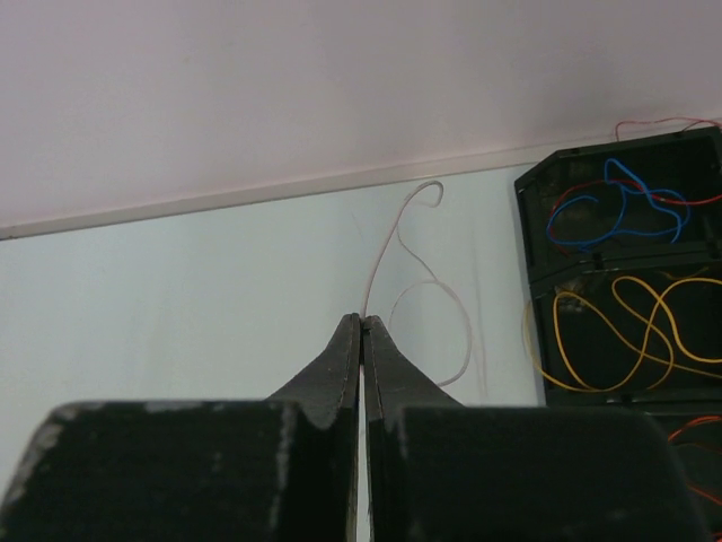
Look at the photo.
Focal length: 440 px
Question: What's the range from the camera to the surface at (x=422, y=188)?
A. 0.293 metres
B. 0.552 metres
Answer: B. 0.552 metres

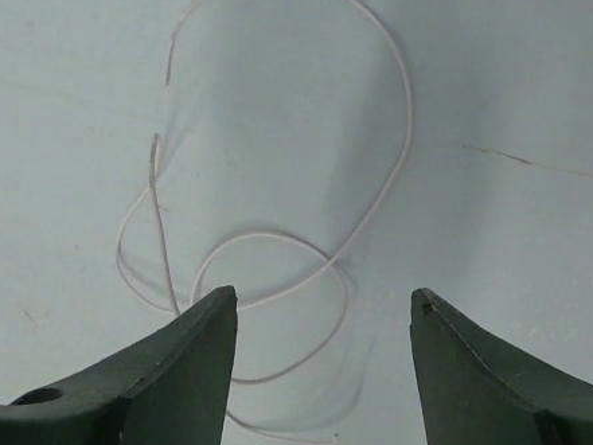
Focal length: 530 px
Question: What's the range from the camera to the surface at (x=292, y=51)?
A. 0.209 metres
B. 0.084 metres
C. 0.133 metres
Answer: A. 0.209 metres

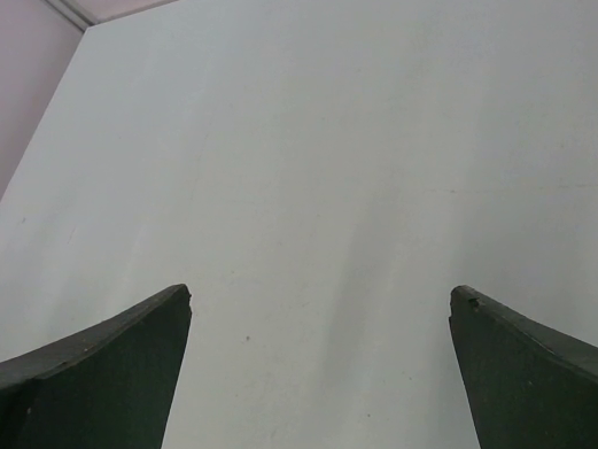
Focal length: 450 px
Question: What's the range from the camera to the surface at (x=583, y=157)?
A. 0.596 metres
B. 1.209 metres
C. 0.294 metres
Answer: C. 0.294 metres

